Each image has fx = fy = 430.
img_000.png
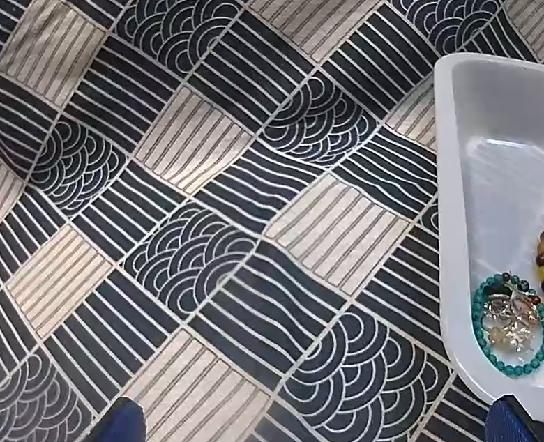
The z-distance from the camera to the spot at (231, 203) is 0.308 m.
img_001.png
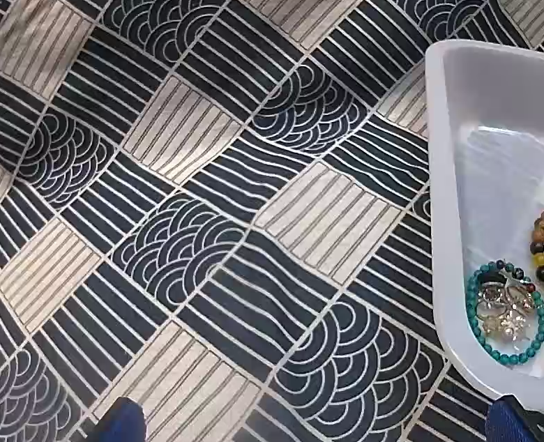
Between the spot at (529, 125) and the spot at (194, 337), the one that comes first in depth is the spot at (194, 337).
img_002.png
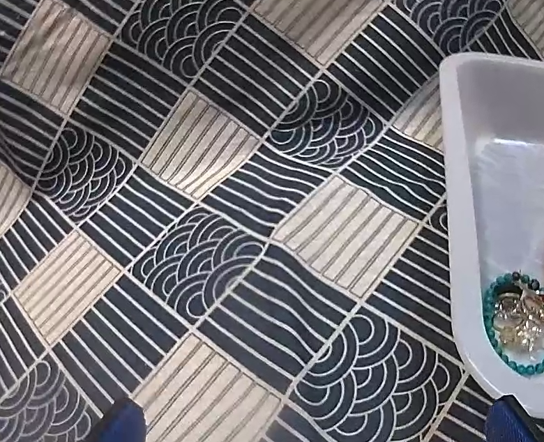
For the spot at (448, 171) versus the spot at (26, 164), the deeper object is the spot at (26, 164).
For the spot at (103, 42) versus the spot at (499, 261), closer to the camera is the spot at (499, 261).
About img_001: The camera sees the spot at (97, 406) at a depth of 0.210 m.
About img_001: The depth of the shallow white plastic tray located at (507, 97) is 0.308 m.
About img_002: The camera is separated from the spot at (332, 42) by 0.310 m.
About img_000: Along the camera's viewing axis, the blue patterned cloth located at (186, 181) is 0.333 m out.
